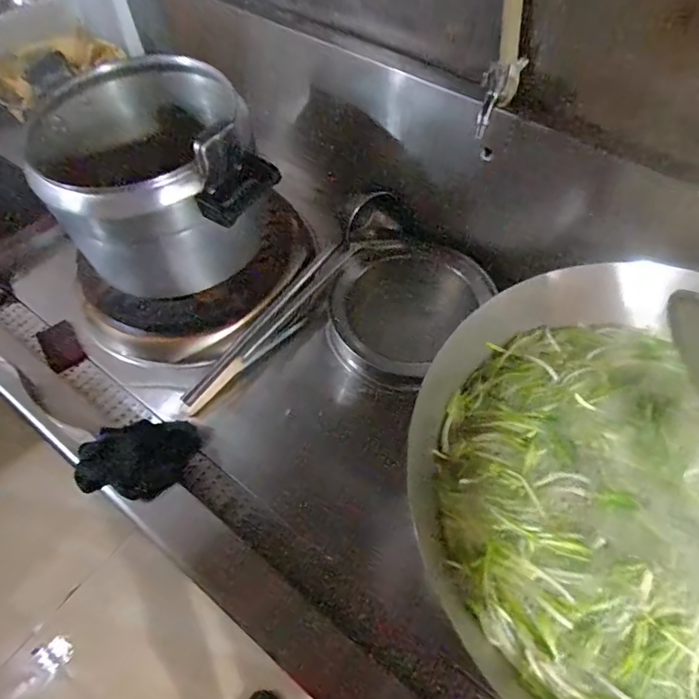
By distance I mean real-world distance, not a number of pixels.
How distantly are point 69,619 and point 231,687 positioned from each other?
470mm

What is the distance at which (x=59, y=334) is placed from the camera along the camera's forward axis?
2.969ft

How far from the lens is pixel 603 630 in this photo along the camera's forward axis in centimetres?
50.1

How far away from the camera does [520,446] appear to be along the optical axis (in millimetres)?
607

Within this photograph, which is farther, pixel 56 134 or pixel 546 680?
pixel 56 134

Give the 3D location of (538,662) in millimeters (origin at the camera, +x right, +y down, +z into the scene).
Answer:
(183, 304, 480)

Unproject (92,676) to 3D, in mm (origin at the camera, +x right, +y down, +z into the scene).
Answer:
(-665, 846, 1280)

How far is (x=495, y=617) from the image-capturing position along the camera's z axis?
50.8 centimetres

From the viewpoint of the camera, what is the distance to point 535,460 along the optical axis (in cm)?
60.0

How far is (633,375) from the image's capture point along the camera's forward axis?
26.00 inches

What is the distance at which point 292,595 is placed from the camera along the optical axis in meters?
0.778

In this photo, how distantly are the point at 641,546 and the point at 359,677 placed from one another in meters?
0.481

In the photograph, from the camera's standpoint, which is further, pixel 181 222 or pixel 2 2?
pixel 2 2

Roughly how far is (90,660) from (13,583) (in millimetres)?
287

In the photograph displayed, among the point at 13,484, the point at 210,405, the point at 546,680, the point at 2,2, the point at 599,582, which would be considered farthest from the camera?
the point at 2,2

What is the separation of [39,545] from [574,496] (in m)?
1.358

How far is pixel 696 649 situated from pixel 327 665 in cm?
51.1

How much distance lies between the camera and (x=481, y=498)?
57.3 cm

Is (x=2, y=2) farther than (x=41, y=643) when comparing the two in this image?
Yes

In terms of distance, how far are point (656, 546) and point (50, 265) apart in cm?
110.0

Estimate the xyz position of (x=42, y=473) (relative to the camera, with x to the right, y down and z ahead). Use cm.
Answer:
(-78.9, 31.9, 127.3)

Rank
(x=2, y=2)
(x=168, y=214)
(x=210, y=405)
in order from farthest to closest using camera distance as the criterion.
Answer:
(x=2, y=2), (x=210, y=405), (x=168, y=214)

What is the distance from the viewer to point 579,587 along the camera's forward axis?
52.1 centimetres
